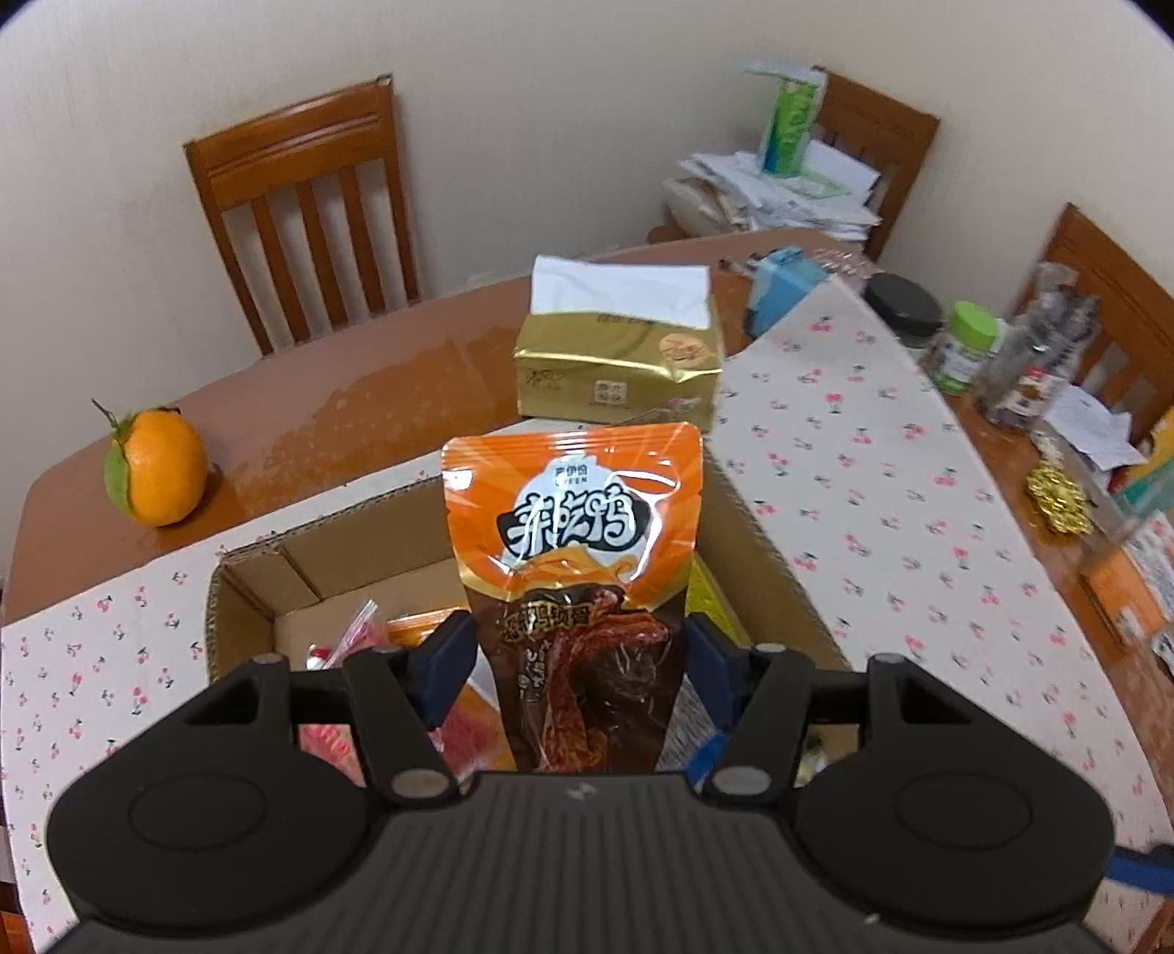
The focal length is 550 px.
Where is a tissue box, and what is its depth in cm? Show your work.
Pixel: (593, 365)
Edge pixels: (517, 379), (720, 364)
Size in pixels = sqrt((720 - 517)**2 + (379 - 364)**2) = 204 px
Real size ~ 12.9 cm
Distance = focal length * real size / size in pixels = 550 * 12.9 / 204 = 34.8 cm
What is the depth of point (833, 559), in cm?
30.8
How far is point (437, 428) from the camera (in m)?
0.374
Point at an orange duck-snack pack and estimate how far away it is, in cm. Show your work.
Pixel: (572, 531)
Edge pixels: (471, 609), (684, 596)
Size in pixels = sqrt((684 - 471)**2 + (609 - 596)**2) = 213 px
Real size ~ 5.8 cm
Distance = focal length * real size / size in pixels = 550 * 5.8 / 213 = 15.0 cm
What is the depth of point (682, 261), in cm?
51.3
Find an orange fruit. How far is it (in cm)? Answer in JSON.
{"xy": [156, 461], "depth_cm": 27.9}
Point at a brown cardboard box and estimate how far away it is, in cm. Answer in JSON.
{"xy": [291, 591], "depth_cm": 25.7}
